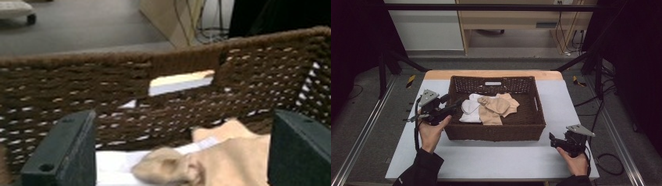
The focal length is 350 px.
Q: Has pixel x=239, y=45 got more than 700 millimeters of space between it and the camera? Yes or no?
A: No
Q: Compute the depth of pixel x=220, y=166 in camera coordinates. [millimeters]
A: About 335 millimeters
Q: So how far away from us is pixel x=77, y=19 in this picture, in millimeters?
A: About 1987 millimeters
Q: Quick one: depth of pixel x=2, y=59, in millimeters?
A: About 254 millimeters
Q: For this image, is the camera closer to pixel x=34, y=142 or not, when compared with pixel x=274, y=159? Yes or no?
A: No
